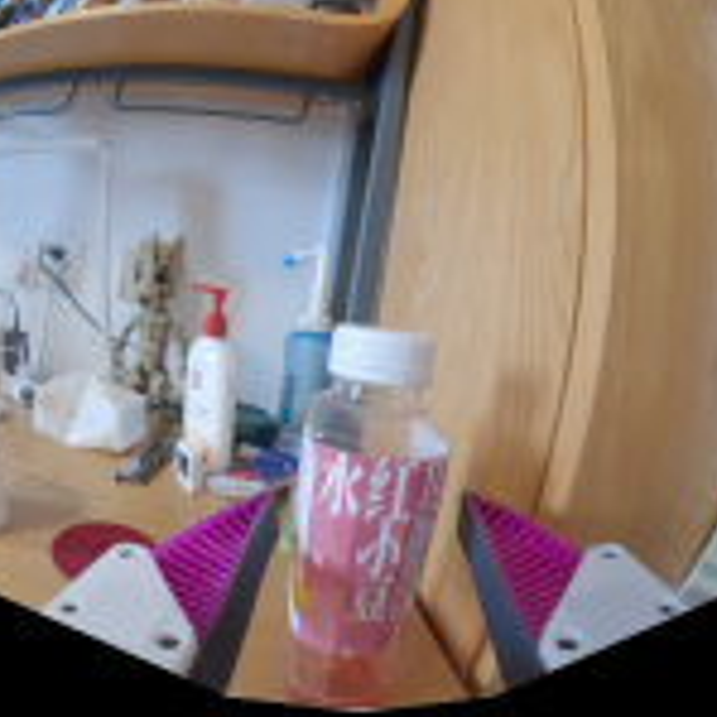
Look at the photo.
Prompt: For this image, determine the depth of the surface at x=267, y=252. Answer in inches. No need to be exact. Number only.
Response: 25

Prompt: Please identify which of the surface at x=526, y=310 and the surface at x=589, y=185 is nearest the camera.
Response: surface at x=589, y=185

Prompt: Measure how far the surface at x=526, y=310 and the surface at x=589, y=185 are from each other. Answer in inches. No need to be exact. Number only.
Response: 3

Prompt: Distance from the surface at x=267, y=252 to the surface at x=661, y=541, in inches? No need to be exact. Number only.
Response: 24

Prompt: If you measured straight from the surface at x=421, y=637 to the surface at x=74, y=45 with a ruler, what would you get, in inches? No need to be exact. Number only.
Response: 29

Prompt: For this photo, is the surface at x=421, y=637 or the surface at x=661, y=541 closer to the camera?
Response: surface at x=661, y=541

